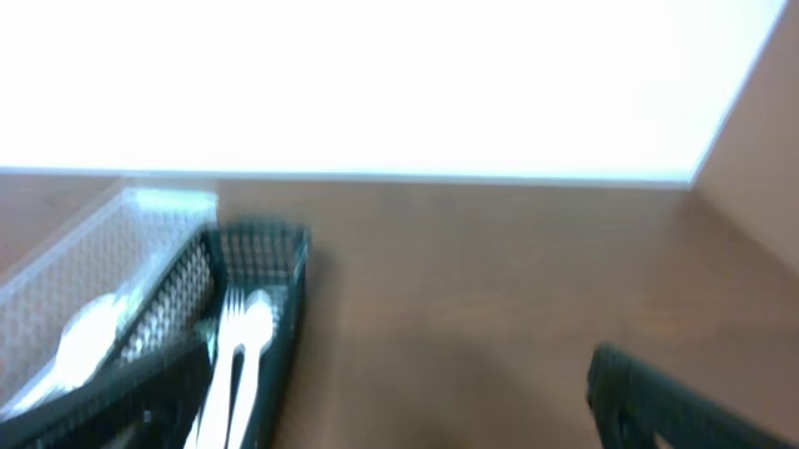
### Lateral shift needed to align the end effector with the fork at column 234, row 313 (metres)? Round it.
The lateral shift required before the jaws line up with the fork at column 234, row 313 is 0.18 m to the left.

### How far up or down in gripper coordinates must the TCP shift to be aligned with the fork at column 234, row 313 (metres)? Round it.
The up/down move of the end effector in its own frame that lines it up with the fork at column 234, row 313 is 0.20 m down.

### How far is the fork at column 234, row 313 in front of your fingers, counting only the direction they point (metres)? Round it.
The remaining forward travel before the fingers are even with the fork at column 234, row 313 is 0.28 m.

